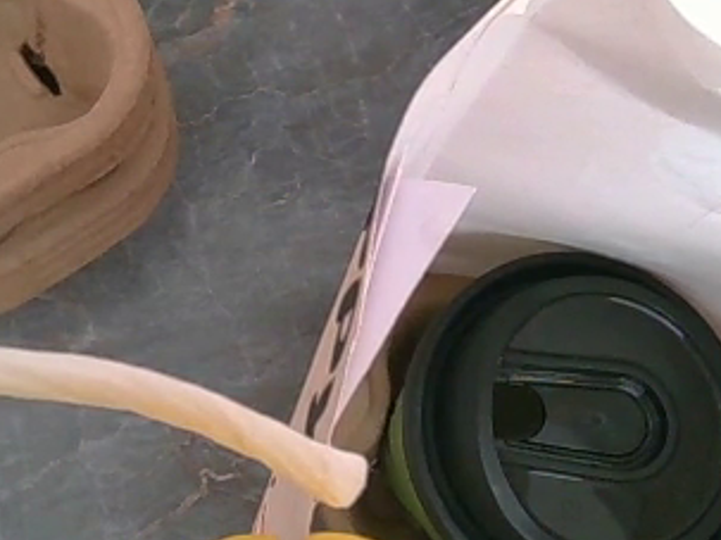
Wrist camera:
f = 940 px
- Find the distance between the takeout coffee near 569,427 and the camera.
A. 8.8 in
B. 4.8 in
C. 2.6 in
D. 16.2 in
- A
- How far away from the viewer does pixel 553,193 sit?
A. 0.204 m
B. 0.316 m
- A
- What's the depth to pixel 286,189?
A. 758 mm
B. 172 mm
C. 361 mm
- C
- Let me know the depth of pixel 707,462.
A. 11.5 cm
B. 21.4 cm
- B
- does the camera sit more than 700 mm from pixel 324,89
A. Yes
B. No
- B
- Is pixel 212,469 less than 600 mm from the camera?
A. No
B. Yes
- B
